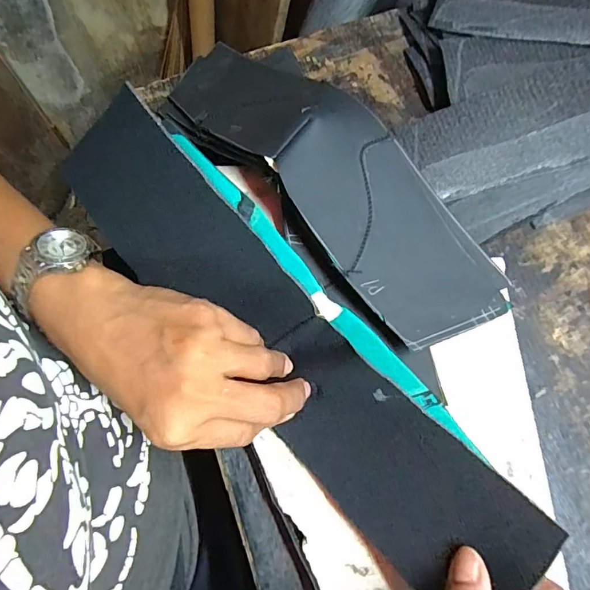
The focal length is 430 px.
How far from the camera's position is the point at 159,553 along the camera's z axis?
28.0 cm

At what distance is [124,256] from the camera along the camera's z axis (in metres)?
0.248

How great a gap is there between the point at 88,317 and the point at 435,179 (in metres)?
0.276

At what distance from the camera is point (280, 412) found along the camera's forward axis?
23.4 centimetres

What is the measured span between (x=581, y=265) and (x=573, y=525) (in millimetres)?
178

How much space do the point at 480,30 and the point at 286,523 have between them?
417 mm

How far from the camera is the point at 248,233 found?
244 millimetres

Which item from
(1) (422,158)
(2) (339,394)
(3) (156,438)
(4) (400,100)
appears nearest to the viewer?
(3) (156,438)

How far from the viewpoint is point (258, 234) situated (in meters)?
0.247

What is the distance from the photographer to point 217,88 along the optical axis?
0.348 metres

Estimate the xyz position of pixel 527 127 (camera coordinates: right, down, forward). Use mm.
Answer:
(180, -133, 341)

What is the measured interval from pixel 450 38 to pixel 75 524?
0.442 m

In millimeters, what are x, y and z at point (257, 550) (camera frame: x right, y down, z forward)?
(-25, 155, 289)

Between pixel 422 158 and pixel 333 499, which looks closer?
pixel 333 499

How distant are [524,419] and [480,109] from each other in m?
0.231

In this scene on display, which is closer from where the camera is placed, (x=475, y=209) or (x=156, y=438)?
(x=156, y=438)

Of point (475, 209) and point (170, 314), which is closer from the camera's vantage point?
point (170, 314)

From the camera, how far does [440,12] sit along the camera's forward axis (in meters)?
0.378

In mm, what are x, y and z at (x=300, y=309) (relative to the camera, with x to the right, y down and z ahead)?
(2, 7, 279)

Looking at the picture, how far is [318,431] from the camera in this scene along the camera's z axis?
28.2cm

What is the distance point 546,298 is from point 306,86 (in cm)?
24.3

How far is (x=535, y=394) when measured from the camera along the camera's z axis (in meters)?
0.325

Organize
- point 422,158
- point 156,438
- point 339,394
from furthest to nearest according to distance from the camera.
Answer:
1. point 422,158
2. point 339,394
3. point 156,438
